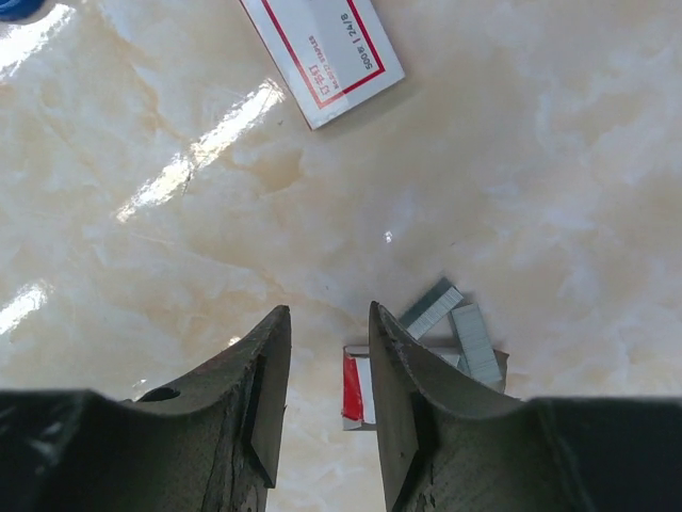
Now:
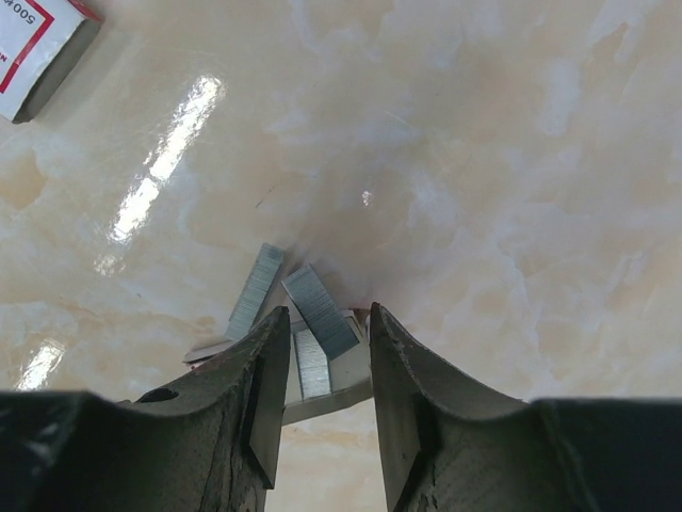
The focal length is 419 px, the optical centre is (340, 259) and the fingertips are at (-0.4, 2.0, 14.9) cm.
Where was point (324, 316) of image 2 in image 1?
[478, 349]
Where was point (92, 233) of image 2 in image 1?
[315, 226]
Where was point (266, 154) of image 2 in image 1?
[475, 207]
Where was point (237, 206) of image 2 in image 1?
[436, 239]
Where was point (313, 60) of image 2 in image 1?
[539, 150]
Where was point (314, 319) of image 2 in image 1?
[470, 349]
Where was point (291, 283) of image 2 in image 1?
[459, 314]
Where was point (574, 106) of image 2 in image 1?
out of view
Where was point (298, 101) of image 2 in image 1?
[515, 176]
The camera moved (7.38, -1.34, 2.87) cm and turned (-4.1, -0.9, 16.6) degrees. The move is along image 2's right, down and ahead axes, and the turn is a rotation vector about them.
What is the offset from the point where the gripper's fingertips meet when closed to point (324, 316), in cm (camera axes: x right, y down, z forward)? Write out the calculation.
Match in image 1: (478, 349)
Lens distortion: small
With the camera's turn undone = (478, 349) rotated by (4.1, 0.9, -16.6) degrees = (500, 275)
Disparity in x = 500 - 324 = 176 px
Pixels from centre = 500 - 340 = 160 px
Depth = (focal length * move right - pixels from centre * move ahead) / disparity = (419 * 7.38 - 160 * 2.87) / 176 = (3092.22 - 459.2) / 176 = 2633.02 / 176 = 15.0 cm
Right of the camera = (x - centre x) * depth / focal length = (324 - 340) * 15.0 / 419 = -0.6 cm
Down from the camera = (y - centre y) * depth / focal length = (316 - 259) * 15.0 / 419 = 2.0 cm
Offset = (right, down, depth) - fingertips = (-0.6, 2.0, 15.0) - (-0.4, 2.0, 14.9) = (-0.2, 0.0, 0.1) cm
Would closing now pinch that exact spot? yes
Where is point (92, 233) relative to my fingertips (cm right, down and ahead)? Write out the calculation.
Match in image 1: (315, 226)
Lens distortion: small
With the camera's turn undone = (315, 226) rotated by (4.1, 0.9, -16.6) degrees = (309, 204)
Disparity in x = 309 - 92 = 217 px
Pixels from centre = 309 - 340 = -31 px
Depth = (focal length * move right - pixels from centre * move ahead) / disparity = (419 * 7.38 - (-31) * 2.87) / 217 = (3092.22 - (-88.97)) / 217 = 3181.19 / 217 = 14.7 cm
Right of the camera = (x - centre x) * depth / focal length = (92 - 340) * 14.7 / 419 = -8.7 cm
Down from the camera = (y - centre y) * depth / focal length = (233 - 259) * 14.7 / 419 = -0.9 cm
Offset = (right, down, depth) - fingertips = (-8.7, -0.9, 14.7) - (-0.4, 2.0, 14.9) = (-8.3, -2.9, -0.2) cm
Would closing now pinch that exact spot? no
